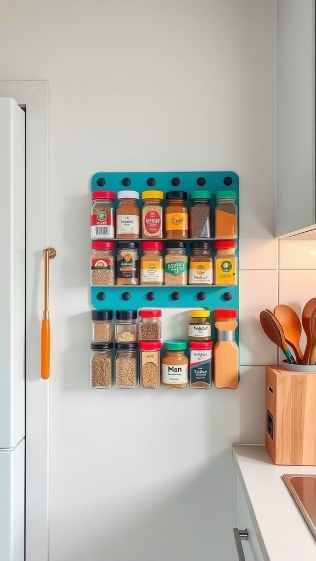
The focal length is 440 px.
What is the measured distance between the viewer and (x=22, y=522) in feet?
4.12

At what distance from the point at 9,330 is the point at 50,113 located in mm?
637

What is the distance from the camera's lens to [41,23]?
4.18 ft

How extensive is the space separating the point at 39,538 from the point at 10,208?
3.14 ft

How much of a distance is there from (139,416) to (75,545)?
0.43 m

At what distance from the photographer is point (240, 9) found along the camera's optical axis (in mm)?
1248

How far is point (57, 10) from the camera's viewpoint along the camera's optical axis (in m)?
1.27

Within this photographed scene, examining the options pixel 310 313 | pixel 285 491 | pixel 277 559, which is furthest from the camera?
pixel 310 313

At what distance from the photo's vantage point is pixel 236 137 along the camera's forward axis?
126 centimetres

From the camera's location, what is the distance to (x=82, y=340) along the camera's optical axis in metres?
1.29

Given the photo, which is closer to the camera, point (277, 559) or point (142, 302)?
point (277, 559)

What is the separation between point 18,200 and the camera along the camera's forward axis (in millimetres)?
1230

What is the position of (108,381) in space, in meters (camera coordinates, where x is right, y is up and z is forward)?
(-0.14, -0.28, 1.22)

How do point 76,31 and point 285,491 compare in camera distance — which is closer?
point 285,491

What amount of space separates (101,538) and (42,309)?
27.4 inches

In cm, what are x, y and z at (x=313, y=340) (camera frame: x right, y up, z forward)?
(41, -16, 115)

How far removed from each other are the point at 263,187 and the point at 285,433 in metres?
0.68

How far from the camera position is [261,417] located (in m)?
1.27

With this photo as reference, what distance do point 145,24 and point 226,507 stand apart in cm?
142

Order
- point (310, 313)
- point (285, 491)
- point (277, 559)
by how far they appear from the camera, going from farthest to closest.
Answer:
1. point (310, 313)
2. point (285, 491)
3. point (277, 559)

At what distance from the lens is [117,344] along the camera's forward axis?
1.22m

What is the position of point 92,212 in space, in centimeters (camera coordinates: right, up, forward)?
(-18, 19, 122)
